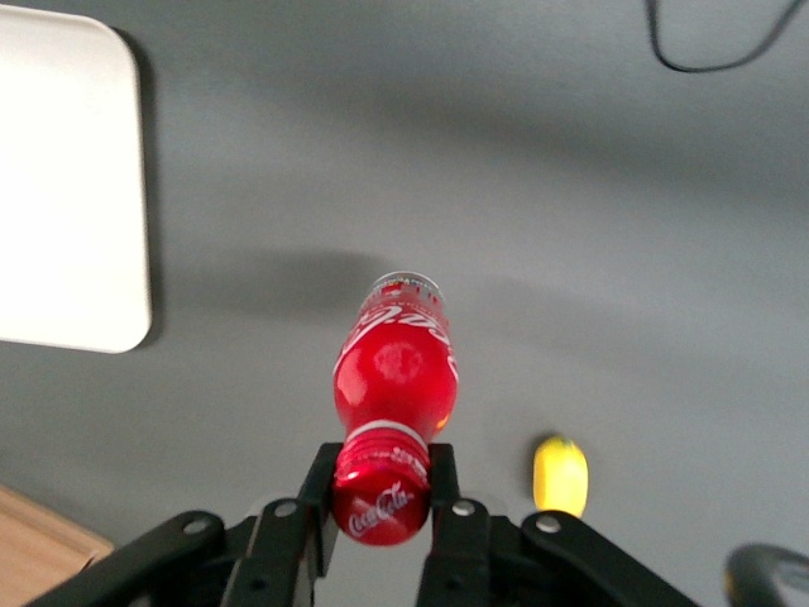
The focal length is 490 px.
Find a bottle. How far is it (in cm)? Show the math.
Position in the image: (395, 369)
Edge pixels: (336, 407), (451, 409)
Size in the image = sqrt((451 - 336)^2 + (409 - 407)^2) = 115 px
True size ≈ 4.1 cm
Distance from the camera = focal length * true size / size in the image = 490 * 4.1 / 115 = 17.5 cm
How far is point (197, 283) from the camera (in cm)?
42.2
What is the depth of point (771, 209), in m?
0.399
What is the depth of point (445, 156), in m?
0.386
